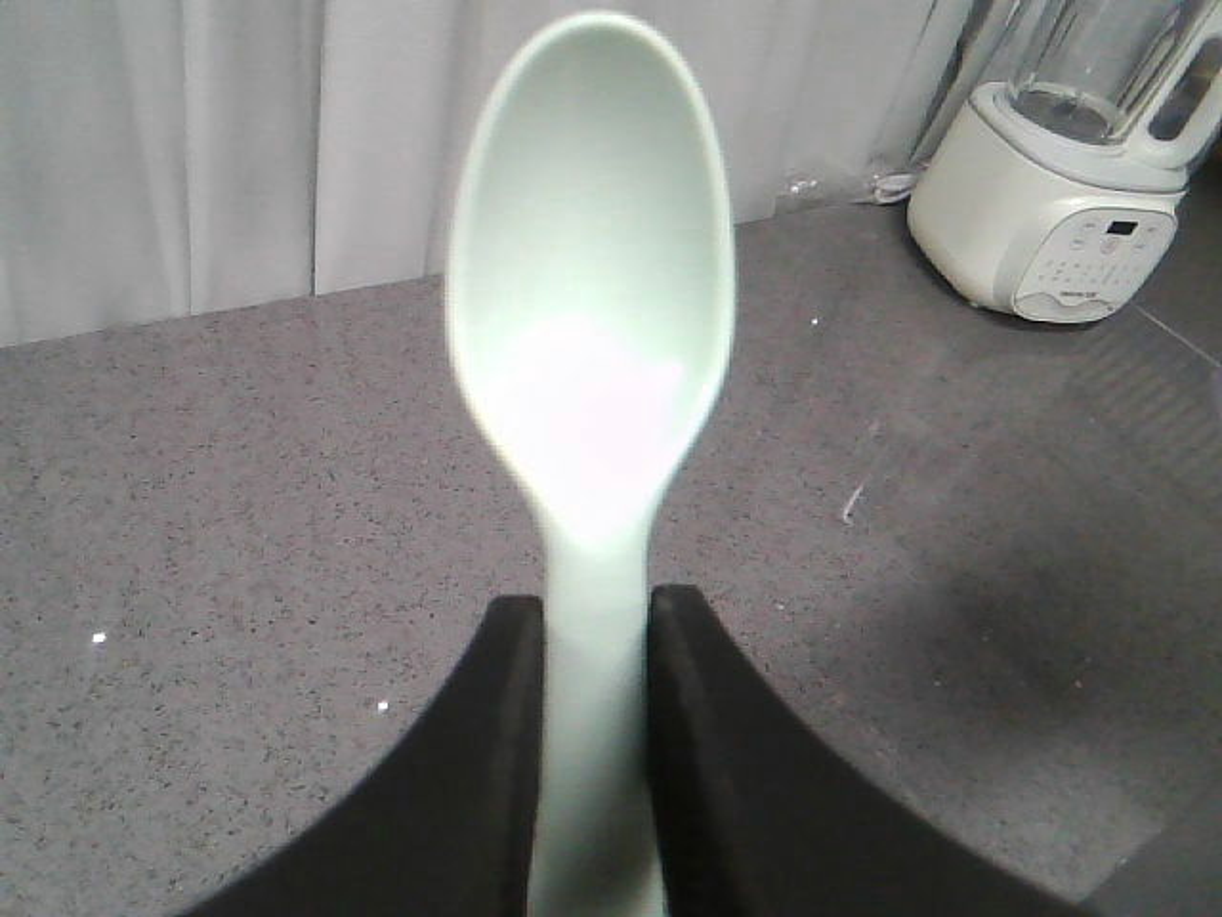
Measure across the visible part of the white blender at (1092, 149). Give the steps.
True size ≈ 21.0 cm
Opposite edges: (983, 86), (1178, 199)
Size in pixels = √((1178 − 983)² + (199 − 86)²) = 225 px
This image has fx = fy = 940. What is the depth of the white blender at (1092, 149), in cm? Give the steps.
Distance from the camera = focal length × true size / size in pixels = 940 × 21.0 / 225 = 87.7 cm
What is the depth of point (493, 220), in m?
0.136
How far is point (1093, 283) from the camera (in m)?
0.928
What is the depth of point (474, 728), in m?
0.084
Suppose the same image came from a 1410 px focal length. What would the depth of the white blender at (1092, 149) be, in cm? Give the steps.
Distance from the camera = focal length × true size / size in pixels = 1410 × 21.0 / 225 = 131.6 cm
